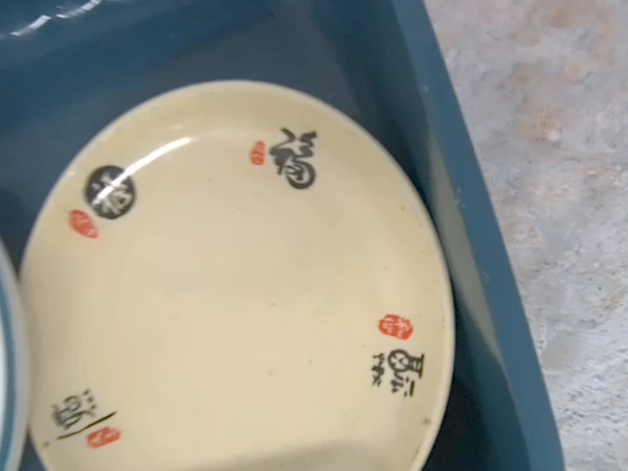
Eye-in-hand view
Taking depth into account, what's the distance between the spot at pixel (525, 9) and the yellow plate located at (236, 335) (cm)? Close to 15.4 cm.
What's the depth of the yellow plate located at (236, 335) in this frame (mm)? Estimated at 206 mm.
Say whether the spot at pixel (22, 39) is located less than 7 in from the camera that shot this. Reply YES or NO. NO.
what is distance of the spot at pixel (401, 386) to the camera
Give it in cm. Roughly 18.6 cm from the viewpoint.
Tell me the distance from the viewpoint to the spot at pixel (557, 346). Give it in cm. Approximately 20.7 cm.
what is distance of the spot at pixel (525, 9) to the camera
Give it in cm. Estimated at 22.7 cm.
